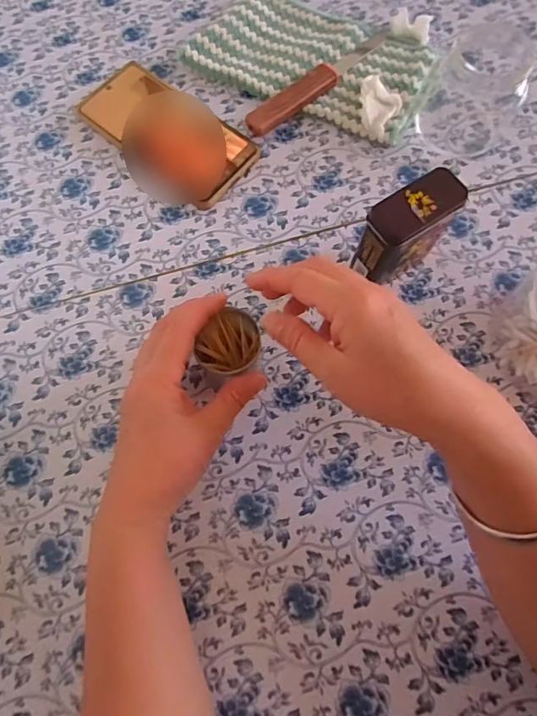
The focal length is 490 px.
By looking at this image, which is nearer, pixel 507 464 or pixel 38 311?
pixel 507 464

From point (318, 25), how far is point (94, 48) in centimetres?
22.9

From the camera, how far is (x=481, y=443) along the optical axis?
239mm

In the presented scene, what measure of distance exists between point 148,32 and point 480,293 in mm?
409

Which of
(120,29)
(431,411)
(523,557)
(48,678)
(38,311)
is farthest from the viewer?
(120,29)

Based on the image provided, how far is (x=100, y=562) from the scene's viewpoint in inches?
10.35

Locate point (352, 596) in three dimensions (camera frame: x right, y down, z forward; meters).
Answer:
(0.051, 0.146, 0.336)

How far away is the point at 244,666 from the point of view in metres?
0.325

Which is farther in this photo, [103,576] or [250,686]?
[250,686]

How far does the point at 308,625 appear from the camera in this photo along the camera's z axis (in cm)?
33.1

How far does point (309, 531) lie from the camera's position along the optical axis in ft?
1.127

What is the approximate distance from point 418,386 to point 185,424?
0.407 ft

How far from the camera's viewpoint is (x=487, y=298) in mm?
385

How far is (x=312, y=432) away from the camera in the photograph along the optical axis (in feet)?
1.173

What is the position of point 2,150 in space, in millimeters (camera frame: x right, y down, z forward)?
(-247, -193, 415)

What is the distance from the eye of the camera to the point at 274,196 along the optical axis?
0.405 meters

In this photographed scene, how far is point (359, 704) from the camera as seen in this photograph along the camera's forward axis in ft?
1.059

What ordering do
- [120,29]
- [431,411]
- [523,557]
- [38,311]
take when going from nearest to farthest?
[431,411] → [523,557] → [38,311] → [120,29]

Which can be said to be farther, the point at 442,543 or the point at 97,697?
the point at 442,543

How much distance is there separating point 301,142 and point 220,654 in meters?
0.390

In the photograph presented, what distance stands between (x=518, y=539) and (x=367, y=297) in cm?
13.8

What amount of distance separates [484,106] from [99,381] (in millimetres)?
406

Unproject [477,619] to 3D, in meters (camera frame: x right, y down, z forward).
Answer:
(0.127, 0.157, 0.335)
